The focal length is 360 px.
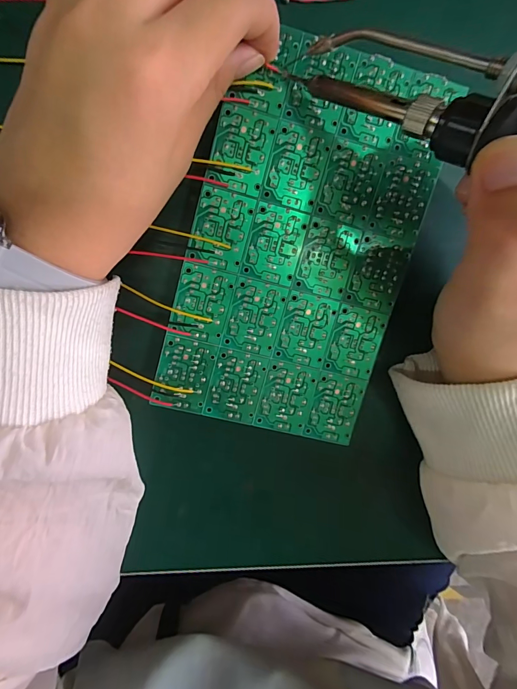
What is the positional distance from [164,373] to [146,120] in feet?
0.356

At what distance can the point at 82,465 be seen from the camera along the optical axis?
13.6cm

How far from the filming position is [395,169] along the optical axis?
0.530 ft

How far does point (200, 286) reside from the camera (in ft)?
0.534

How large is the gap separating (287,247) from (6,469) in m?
0.139

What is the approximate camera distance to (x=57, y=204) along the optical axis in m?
0.107

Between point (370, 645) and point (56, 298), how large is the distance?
416mm

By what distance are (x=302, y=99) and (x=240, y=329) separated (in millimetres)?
105

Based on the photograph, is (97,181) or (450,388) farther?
(450,388)

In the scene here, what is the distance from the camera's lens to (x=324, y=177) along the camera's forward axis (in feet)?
0.520

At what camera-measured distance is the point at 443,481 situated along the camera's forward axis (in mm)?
189

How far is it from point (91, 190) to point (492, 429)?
18.6 centimetres

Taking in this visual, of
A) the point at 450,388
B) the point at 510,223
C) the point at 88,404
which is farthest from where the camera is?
the point at 450,388

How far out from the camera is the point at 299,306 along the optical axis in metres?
0.173

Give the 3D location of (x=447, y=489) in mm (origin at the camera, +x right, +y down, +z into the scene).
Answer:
(89, 68, 187)

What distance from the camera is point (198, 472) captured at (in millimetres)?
207

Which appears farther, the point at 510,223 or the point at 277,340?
the point at 277,340

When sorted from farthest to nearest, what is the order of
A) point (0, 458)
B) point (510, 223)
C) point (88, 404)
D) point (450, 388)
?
1. point (450, 388)
2. point (88, 404)
3. point (0, 458)
4. point (510, 223)

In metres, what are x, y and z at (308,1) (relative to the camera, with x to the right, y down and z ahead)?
(0.023, -0.155, 0.149)

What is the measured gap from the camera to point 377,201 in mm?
165

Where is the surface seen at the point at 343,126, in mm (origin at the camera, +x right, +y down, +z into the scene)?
(37, -97, 154)

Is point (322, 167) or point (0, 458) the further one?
point (322, 167)

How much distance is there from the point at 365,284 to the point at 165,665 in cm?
25.1
